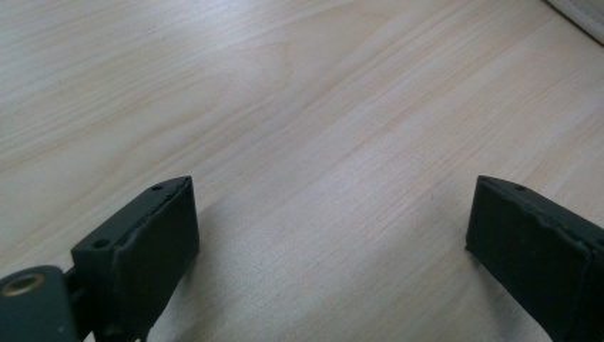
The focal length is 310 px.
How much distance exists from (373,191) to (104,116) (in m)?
0.115

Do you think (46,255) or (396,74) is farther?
(396,74)

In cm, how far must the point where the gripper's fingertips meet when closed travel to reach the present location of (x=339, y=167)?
1.1

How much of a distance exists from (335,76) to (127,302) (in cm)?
11.6

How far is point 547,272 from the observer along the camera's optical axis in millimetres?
61

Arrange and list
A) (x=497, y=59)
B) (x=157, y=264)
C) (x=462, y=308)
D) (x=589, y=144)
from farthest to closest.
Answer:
(x=497, y=59) → (x=589, y=144) → (x=462, y=308) → (x=157, y=264)

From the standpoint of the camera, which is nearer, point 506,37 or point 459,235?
point 459,235

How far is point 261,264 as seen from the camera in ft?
0.335

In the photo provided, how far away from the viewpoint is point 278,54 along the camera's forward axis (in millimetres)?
146

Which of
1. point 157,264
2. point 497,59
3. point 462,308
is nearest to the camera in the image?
point 157,264

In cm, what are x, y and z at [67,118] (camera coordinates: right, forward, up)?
(-9.9, 12.9, 2.2)

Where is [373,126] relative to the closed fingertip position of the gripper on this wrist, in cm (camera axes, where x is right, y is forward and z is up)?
(2.0, 1.4, 2.6)

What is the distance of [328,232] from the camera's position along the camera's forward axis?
0.107 metres

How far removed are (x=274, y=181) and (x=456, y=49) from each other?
0.110 meters

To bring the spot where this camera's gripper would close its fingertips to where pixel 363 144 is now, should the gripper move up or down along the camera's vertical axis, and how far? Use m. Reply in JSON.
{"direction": "up", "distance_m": 0.018}

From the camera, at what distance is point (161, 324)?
0.094 m

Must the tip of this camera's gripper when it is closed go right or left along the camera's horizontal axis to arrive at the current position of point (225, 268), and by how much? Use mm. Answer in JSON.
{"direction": "left", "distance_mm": 35}

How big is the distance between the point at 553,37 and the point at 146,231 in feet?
0.643

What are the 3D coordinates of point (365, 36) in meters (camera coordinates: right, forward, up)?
(0.031, 0.152, 0.067)

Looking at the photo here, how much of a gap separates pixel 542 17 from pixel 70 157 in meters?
0.230

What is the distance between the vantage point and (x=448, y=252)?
0.104 m

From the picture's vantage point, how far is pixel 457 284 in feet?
0.325

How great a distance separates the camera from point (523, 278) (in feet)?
0.219

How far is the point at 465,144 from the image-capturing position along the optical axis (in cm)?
12.3

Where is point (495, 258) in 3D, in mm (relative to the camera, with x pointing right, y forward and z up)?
(48, 76, -22)

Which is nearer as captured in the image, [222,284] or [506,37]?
[222,284]
